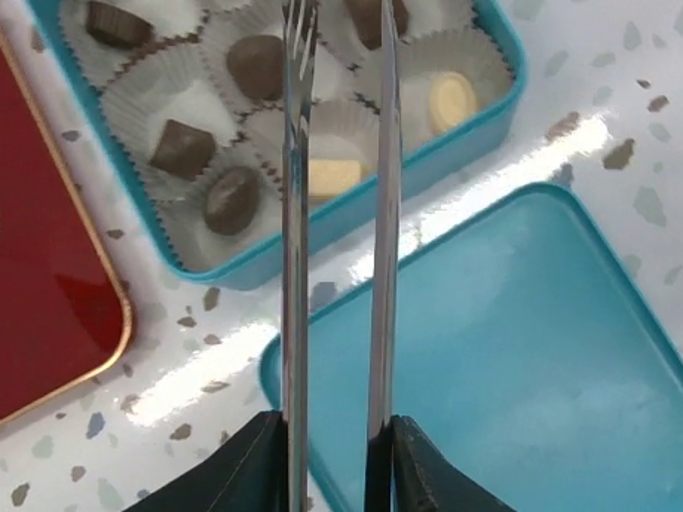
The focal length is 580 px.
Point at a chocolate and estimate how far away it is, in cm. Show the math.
Pixel: (112, 25)
Edges: (111, 46), (123, 11)
Apparent span = √((123 - 111)² + (46 - 11)²) = 37 px
Real span ≈ 1.9 cm
Distance from the camera = focal length · real span / apparent span = 580 · 1.9 / 37 = 29.8 cm
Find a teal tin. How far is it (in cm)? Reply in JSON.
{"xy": [455, 149], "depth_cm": 26.1}
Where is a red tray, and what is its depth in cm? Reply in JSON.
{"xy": [6, 307], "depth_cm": 32.9}
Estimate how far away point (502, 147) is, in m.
0.30
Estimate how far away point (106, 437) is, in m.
0.32
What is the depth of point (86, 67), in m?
0.29
